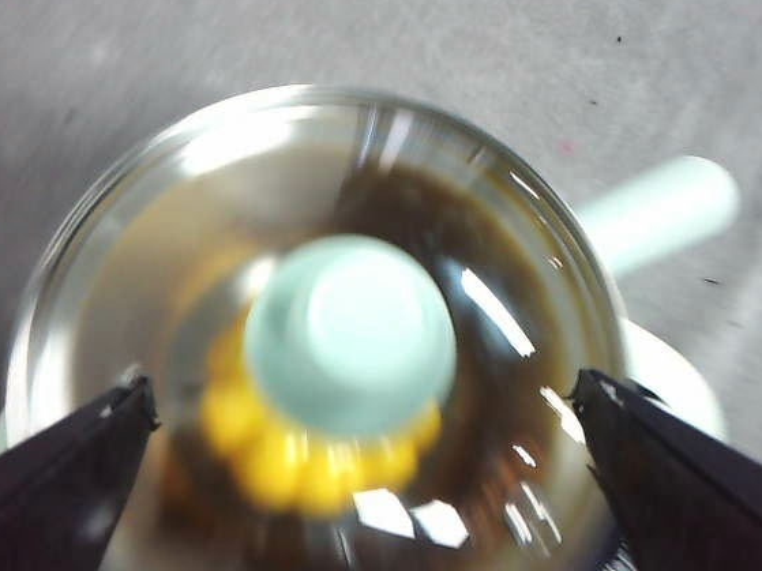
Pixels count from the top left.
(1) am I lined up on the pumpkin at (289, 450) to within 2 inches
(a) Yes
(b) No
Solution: (a)
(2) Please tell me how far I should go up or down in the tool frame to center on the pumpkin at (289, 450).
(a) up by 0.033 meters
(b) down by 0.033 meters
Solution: (b)
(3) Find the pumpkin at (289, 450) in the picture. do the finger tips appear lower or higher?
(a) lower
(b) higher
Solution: (b)
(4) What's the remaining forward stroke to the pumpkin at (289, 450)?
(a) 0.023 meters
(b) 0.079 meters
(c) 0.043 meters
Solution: (a)
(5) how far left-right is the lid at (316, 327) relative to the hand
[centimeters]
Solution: left by 1.1 centimeters
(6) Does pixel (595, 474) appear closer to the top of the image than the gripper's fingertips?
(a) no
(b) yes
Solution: (a)
